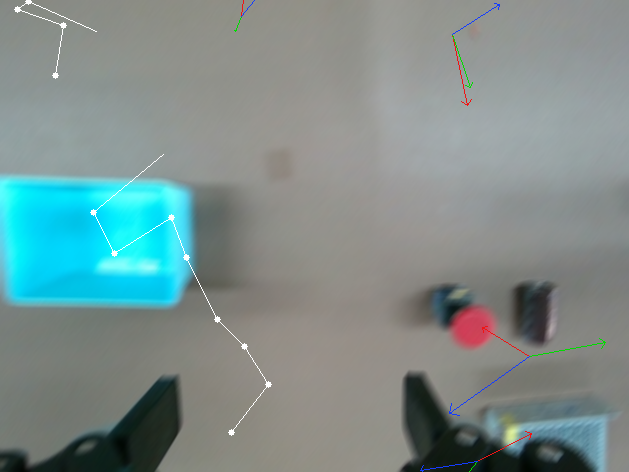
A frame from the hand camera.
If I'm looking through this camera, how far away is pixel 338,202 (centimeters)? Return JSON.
{"answer_cm": 39.0}
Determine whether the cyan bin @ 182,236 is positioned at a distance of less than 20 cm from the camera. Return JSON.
{"answer": false}
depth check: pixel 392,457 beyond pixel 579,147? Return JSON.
{"answer": true}
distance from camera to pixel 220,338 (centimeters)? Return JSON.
{"answer_cm": 41.2}
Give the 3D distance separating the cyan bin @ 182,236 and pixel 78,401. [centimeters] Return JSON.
{"answer_cm": 23.8}
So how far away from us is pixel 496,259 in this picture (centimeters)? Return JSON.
{"answer_cm": 40.7}
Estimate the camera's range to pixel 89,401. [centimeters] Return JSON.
{"answer_cm": 42.0}
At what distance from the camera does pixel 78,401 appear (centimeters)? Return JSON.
{"answer_cm": 41.9}
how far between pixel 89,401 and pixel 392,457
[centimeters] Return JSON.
{"answer_cm": 35.1}
